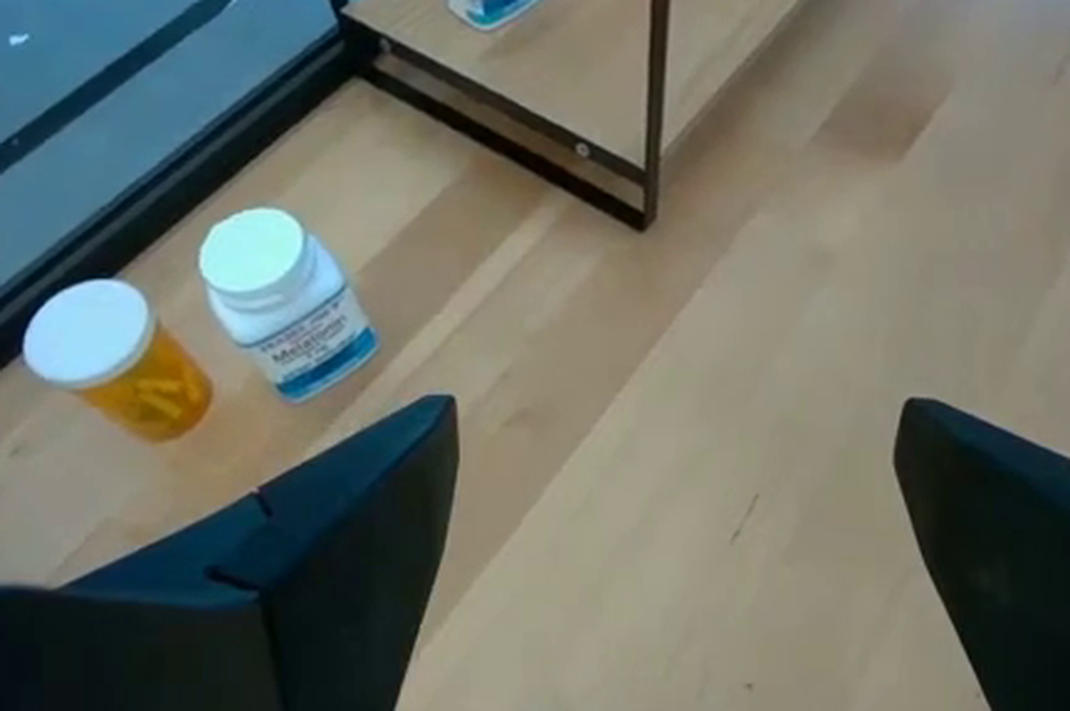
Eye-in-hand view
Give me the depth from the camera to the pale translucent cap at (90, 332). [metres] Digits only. 0.298
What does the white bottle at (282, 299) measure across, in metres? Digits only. 0.049
